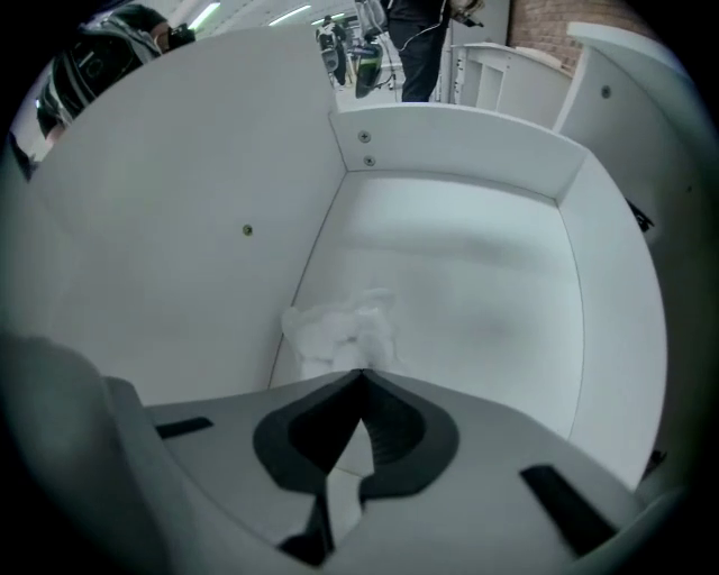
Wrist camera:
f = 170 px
how far between the open white drawer at (472,303) and the spot at (494,366)
(in mm)
50 millimetres

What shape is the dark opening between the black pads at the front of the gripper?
Roughly a pointed diamond

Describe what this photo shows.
A gripper reaches into a white, open box-like compartment with a crumpled, whitish, translucent item in it. Behind it are a person in dark trousers, other equipment and part of a brick wall. The fisheye view is dark at the corners, and bright strip lights show at the top.

How far is the open white drawer at (472,303) from where the picture was taken? (in mm)
115 millimetres

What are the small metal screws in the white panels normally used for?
They are used to fasten panels or parts together.

Give me the direct distance from the spot at (412,199) to the spot at (481,184). (in mm)
83 millimetres

Distance of the spot at (473,303) relative to the spot at (497,238)? (in mm)
68 millimetres

